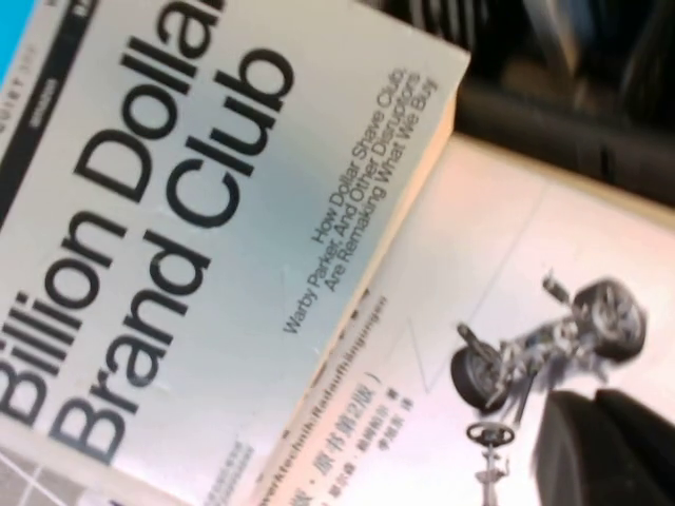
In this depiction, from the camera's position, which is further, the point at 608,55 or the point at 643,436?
the point at 608,55

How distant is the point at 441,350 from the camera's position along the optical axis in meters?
0.204

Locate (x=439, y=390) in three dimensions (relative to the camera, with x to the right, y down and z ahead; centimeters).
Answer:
(3.3, 3.9, 20.2)

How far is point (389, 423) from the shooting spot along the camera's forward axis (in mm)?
206

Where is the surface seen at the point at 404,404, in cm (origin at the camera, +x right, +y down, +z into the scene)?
(2.2, 4.4, 20.5)

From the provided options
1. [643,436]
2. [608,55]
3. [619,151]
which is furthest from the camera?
[608,55]

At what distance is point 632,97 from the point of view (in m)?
0.195

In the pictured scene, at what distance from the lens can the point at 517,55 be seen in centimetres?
29.1

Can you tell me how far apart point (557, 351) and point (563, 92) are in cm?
13.6

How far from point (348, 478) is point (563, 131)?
0.424 ft

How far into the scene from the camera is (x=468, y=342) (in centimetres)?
20.1

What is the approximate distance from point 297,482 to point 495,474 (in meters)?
0.065

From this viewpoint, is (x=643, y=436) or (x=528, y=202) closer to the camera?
(x=643, y=436)

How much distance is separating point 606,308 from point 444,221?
0.056m

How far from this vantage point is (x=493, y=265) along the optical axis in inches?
8.01

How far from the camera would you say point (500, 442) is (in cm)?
19.4

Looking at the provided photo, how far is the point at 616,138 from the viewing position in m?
0.189

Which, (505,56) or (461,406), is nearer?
(461,406)

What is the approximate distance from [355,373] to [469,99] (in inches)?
3.85

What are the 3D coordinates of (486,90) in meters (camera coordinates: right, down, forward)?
(0.048, -0.056, 0.204)

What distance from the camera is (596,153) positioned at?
20.0 cm

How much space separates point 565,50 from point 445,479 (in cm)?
17.8

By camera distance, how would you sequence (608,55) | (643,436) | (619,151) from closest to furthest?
(643,436)
(619,151)
(608,55)
